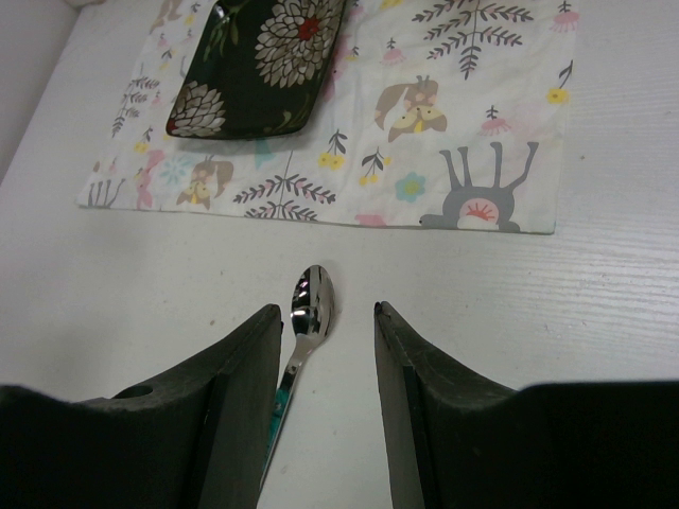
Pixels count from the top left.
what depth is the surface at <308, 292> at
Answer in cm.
31.6 centimetres.
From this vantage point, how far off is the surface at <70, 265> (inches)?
20.0 inches.
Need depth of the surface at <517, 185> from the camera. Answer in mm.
296 millimetres.
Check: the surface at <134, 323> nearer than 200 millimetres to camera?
No.
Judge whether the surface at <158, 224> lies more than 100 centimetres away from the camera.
No.
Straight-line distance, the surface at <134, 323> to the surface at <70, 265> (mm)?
157 millimetres.
